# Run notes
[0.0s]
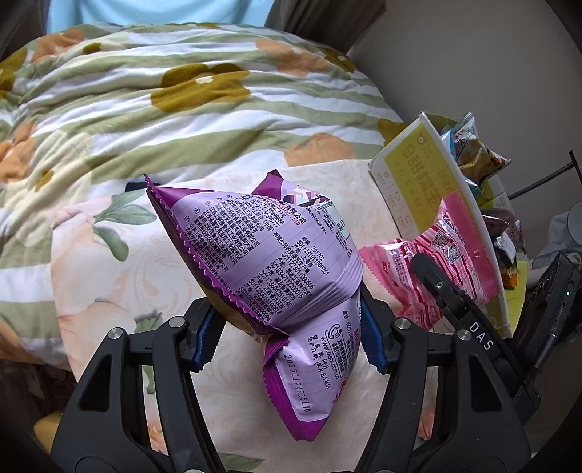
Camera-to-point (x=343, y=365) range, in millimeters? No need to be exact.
approximately 79 mm

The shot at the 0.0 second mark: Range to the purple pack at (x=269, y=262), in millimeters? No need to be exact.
approximately 74 mm

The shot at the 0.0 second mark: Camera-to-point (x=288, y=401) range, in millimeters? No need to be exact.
approximately 71 mm

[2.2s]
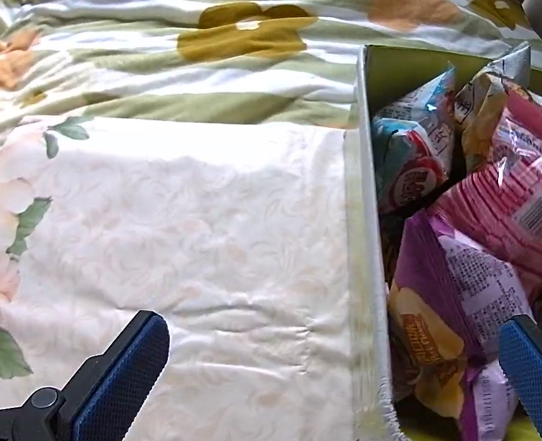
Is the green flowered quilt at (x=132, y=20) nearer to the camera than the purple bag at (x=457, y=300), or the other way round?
the purple bag

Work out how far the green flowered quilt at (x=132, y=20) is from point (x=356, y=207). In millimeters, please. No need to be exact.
approximately 750 mm

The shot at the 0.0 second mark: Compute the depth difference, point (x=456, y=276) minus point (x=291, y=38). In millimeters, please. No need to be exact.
approximately -644 mm

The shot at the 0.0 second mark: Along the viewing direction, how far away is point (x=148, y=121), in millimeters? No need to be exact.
approximately 370 mm

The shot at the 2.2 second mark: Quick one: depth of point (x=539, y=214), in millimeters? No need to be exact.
approximately 182 mm

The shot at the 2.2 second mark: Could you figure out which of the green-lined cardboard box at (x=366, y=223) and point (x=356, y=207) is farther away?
point (x=356, y=207)

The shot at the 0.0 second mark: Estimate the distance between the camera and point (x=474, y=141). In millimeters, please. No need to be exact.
approximately 209 mm

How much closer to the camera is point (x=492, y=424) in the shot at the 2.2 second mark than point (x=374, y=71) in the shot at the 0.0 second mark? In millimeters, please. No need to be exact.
816 mm

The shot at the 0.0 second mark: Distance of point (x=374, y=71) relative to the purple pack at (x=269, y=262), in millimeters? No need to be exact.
approximately 1316 mm

